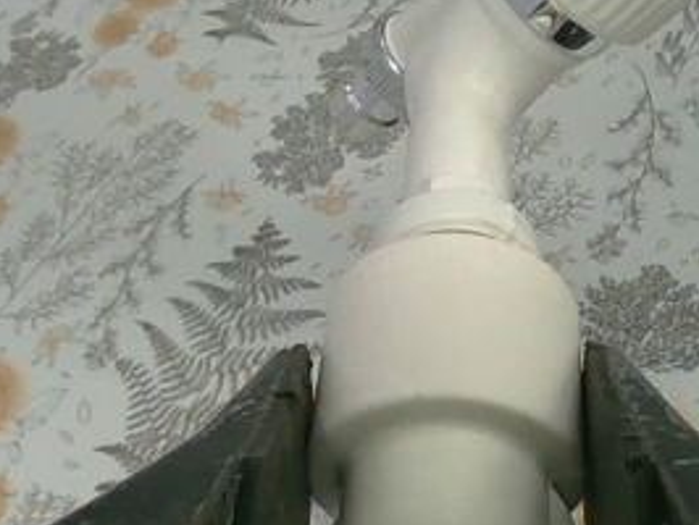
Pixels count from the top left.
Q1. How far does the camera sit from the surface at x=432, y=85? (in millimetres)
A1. 180 millimetres

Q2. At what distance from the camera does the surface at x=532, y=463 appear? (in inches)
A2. 4.9 inches

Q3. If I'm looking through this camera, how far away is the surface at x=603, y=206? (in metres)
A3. 0.491 metres

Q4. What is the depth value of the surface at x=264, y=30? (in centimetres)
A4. 61.8 centimetres

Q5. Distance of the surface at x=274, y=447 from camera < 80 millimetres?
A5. no

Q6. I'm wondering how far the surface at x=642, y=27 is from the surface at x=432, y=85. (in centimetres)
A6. 3.7 centimetres

